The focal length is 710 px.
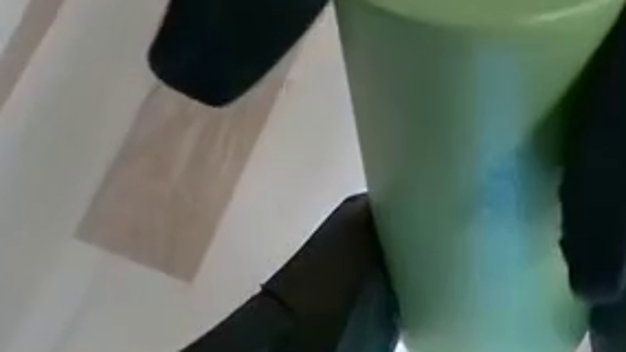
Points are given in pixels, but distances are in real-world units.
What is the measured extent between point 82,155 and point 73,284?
0.155ft

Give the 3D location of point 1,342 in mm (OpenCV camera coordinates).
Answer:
(-106, 56, 272)

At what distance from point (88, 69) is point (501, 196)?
249 mm

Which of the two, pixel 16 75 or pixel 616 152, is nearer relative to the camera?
pixel 616 152

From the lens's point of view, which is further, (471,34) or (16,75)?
(16,75)

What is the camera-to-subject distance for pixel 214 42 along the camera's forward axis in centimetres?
8.2

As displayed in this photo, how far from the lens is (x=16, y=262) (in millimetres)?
275

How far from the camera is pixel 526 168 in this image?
62 mm

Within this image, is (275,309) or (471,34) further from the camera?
(275,309)

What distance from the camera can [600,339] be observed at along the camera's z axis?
90 mm

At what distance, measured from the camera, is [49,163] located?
0.923ft

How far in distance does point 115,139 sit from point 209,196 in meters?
0.042

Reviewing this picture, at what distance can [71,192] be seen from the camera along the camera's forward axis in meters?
0.281

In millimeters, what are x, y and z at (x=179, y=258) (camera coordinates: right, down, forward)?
(-49, 30, 282)

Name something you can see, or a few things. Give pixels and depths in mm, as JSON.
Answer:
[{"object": "green cylinder", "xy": [479, 126], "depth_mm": 58}]

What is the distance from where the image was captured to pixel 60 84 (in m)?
0.286

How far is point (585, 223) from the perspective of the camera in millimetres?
58

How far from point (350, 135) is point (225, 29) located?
0.216 m
